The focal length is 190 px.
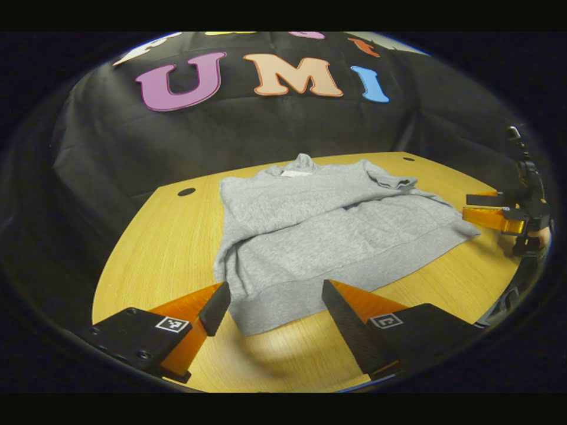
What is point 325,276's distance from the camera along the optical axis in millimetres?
192

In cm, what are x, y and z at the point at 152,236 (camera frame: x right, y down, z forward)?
(-26.1, 5.4, 30.6)

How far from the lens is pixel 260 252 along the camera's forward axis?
0.23 meters

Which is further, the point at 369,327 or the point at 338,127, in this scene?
the point at 338,127

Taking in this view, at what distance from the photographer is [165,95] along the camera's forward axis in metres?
0.42

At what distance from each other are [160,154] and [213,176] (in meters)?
0.24

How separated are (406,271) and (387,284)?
33 mm

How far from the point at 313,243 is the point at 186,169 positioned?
61.1 cm

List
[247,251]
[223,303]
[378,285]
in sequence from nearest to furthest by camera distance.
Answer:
[223,303] → [378,285] → [247,251]

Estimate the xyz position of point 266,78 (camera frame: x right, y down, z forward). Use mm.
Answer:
(-53, -535, 497)

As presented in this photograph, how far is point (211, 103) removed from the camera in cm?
52.5

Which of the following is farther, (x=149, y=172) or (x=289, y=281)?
(x=149, y=172)

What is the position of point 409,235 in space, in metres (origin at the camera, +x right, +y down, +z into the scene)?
(0.179, 0.036, 0.222)

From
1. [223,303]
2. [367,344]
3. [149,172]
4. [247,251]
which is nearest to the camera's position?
[367,344]

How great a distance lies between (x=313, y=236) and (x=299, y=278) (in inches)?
2.96

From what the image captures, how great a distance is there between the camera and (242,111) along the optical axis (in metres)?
0.57

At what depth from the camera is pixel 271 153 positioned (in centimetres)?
67.4

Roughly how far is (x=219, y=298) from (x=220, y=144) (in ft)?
2.12

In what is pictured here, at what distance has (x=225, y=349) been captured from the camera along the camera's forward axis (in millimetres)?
124

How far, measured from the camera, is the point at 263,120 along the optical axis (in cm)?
59.8

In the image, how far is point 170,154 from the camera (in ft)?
1.90

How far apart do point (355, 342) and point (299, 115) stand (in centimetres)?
71.2
